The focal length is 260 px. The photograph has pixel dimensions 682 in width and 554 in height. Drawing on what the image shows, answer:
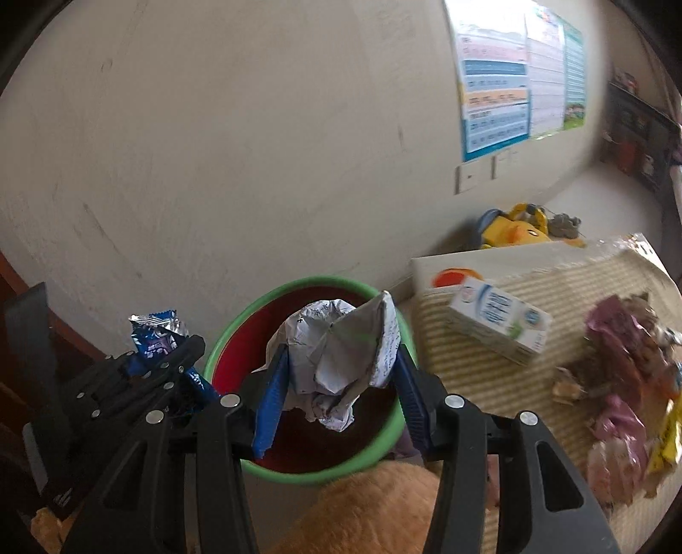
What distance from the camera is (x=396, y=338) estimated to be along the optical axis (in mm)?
104

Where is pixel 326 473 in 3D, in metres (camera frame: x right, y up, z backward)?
(-0.013, -0.158, -0.182)

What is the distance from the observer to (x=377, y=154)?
0.48 m

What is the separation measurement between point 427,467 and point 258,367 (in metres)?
0.26

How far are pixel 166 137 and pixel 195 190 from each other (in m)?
0.11

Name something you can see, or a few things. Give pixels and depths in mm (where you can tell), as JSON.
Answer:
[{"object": "white carton", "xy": [499, 320], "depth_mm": 222}, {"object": "checked tabletop", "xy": [576, 290]}]

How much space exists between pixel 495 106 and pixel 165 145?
30.62 inches

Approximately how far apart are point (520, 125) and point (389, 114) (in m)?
0.55

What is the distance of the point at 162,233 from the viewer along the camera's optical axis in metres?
0.38

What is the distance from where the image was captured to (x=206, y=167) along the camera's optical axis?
13.78 inches

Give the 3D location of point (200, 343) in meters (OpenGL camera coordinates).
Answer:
(-0.111, -0.044, -0.181)

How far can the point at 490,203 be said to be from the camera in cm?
75.7

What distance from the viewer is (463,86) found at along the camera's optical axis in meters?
0.43

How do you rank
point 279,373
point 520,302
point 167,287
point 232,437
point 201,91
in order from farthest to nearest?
point 167,287 > point 201,91 > point 520,302 > point 279,373 > point 232,437

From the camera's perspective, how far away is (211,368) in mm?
278

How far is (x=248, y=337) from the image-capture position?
0.33 metres

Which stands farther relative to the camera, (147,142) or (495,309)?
(147,142)

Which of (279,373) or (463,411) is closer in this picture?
(463,411)
